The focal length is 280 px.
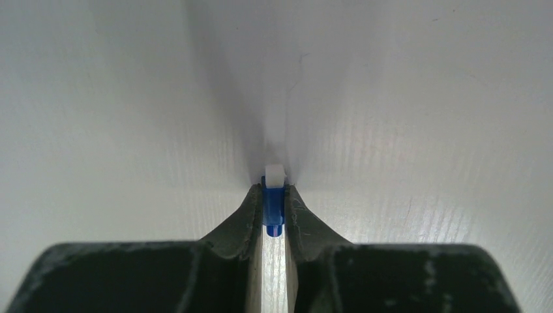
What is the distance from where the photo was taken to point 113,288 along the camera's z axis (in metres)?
0.031

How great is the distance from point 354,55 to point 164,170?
0.364 ft

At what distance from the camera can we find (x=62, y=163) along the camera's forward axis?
0.149m

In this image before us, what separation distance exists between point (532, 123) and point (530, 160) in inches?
0.84

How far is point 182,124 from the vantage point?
137 mm

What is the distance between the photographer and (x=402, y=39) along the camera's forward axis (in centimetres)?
11.8

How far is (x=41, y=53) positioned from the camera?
123mm

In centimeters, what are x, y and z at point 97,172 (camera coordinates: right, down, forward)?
(-9.8, 0.8, 15.1)

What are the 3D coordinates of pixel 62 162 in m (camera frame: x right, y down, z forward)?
(-0.115, 0.002, 0.148)

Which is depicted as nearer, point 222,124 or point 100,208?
point 222,124

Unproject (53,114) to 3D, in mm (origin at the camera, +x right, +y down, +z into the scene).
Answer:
(-110, -21, 136)

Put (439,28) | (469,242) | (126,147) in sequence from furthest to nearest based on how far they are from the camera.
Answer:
(469,242), (126,147), (439,28)

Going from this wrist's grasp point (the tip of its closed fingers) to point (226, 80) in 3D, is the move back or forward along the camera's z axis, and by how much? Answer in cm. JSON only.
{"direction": "back", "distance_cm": 2.2}

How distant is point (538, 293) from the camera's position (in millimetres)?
188

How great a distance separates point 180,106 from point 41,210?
11.2cm

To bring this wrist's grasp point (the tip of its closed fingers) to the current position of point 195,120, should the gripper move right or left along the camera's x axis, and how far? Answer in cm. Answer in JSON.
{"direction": "left", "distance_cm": 3.8}

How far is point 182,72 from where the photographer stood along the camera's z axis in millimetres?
125

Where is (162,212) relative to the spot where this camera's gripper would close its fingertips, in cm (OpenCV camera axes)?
(-6.6, 1.4, 1.3)

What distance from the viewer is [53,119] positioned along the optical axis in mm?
137

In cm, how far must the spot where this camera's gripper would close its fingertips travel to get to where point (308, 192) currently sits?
1.9

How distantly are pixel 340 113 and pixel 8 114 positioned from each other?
0.532ft

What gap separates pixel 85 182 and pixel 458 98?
0.196 m

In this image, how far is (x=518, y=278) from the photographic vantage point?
0.599 feet

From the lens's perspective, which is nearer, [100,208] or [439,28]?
[439,28]

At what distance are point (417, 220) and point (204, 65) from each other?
14.2 cm

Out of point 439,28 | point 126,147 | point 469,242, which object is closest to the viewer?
point 439,28
